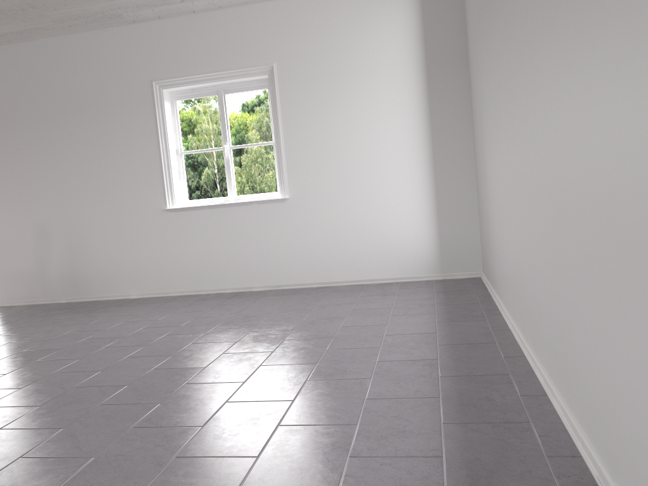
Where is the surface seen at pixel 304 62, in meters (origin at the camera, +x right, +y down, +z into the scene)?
(-0.17, -1.64, 5.09)

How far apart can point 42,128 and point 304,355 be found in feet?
13.7

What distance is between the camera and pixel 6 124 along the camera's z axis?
5701mm

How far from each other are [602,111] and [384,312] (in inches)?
107

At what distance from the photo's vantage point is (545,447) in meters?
1.76

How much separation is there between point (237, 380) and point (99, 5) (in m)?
4.11

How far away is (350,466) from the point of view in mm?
1758

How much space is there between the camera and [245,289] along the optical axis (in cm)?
541

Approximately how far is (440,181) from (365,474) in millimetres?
3624

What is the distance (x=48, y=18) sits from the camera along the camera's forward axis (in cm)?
532

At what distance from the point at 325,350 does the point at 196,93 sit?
339 cm

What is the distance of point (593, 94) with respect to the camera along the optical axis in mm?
1365

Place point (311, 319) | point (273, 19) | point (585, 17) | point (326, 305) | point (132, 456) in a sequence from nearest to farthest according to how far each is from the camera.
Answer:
point (585, 17) → point (132, 456) → point (311, 319) → point (326, 305) → point (273, 19)

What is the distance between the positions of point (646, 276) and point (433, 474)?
2.90 feet

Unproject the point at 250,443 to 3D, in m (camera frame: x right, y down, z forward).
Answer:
(-0.26, 0.71, 1.99)

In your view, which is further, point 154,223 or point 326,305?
point 154,223

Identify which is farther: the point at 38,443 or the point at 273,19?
the point at 273,19

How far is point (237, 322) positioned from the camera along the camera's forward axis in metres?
4.03

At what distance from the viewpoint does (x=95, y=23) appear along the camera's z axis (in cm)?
536

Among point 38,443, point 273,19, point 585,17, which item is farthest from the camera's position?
point 273,19

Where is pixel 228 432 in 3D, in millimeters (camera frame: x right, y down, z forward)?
(-357, 710, 2103)

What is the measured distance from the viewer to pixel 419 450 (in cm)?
182

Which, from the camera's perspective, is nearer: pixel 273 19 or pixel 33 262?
pixel 273 19
